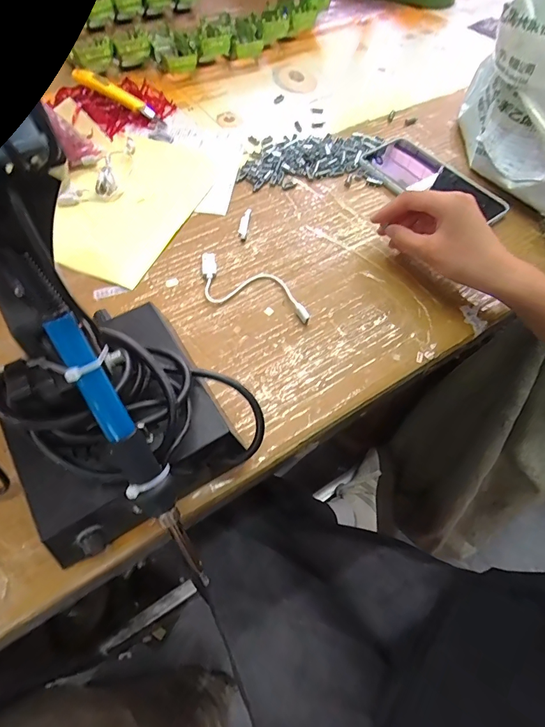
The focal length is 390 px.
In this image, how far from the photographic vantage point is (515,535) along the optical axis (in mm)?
1032

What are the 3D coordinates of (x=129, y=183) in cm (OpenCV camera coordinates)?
(-16.0, -20.1, 43.7)

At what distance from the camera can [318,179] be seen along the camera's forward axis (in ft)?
1.504

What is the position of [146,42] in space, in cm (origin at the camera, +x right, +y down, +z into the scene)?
(-16.9, -43.0, 52.2)

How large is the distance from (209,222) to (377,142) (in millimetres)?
248

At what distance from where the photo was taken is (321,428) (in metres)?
0.311

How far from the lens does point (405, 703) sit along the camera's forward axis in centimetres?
36.3

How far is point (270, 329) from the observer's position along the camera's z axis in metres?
0.349

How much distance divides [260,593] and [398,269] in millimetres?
371

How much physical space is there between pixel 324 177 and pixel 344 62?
1.681 ft

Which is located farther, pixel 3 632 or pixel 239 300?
pixel 239 300

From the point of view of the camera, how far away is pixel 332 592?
436 mm

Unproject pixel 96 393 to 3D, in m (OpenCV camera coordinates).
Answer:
(-0.087, 0.015, 0.193)

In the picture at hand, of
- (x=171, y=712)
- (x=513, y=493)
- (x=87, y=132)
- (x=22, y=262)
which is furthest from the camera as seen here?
(x=513, y=493)

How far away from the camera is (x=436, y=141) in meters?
0.530

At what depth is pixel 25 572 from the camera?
0.824ft

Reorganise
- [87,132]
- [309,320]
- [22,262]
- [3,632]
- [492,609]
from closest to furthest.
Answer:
1. [22,262]
2. [3,632]
3. [309,320]
4. [492,609]
5. [87,132]

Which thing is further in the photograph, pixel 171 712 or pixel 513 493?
pixel 513 493

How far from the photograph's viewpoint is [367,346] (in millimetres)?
346

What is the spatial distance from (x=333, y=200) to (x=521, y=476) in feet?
1.803

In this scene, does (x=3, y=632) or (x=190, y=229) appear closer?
(x=3, y=632)

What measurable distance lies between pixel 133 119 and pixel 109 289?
276 mm

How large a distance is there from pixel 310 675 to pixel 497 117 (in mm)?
634
